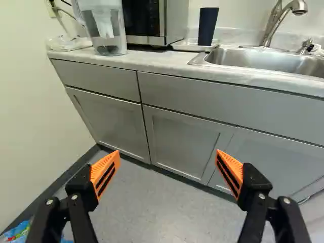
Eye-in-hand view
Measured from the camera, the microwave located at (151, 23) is 21.8 in away.
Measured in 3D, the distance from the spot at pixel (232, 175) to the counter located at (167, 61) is 19.0 in.
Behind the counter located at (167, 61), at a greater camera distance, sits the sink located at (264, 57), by 6.9 in.
